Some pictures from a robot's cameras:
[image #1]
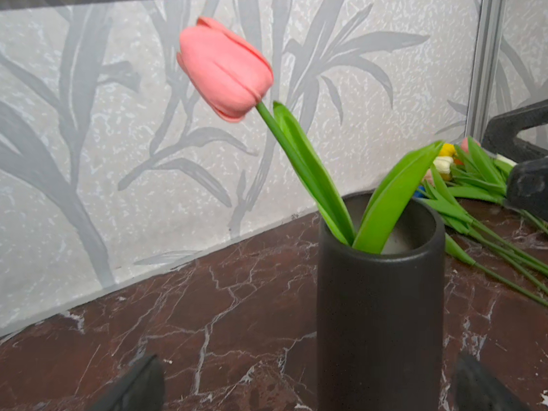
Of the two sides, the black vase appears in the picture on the right.
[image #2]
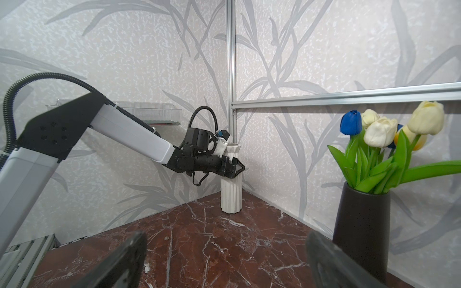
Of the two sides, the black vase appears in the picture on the right.
